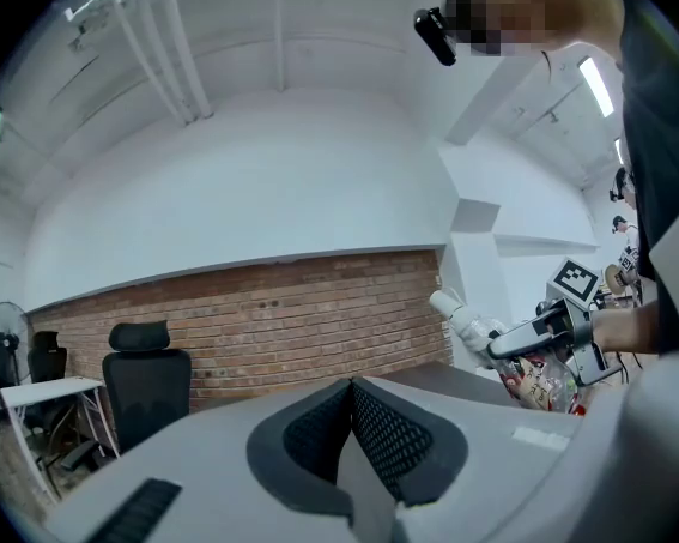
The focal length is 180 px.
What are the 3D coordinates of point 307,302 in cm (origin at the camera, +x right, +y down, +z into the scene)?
(-18.8, 17.9, 103.4)

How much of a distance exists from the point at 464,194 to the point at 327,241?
86.2cm

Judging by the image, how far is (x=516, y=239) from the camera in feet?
4.124

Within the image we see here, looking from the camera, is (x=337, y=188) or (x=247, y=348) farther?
(x=337, y=188)

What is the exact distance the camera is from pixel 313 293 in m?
1.051

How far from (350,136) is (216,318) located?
153.9 cm

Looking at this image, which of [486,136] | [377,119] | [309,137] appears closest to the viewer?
[309,137]

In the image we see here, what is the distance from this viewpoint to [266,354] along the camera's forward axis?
0.936 m

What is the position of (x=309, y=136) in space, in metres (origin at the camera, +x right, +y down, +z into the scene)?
(-0.229, -0.992, 1.173)

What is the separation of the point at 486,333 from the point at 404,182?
1200mm

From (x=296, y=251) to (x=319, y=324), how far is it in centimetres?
42.7

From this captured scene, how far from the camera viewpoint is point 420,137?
128.3 cm

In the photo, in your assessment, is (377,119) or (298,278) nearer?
(298,278)

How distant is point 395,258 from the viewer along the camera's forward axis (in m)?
1.160

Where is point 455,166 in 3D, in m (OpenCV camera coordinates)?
(0.745, -0.708, 0.976)

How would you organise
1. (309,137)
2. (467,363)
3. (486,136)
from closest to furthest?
(467,363) → (309,137) → (486,136)

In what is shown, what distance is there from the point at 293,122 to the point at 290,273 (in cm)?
118.5

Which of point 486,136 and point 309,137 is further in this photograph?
point 486,136

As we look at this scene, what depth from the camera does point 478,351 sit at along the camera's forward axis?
197 mm

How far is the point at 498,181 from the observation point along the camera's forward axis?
1347mm

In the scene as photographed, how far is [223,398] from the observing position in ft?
2.378

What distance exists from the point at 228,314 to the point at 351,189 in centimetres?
105.1

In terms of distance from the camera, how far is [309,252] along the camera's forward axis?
96.3 cm
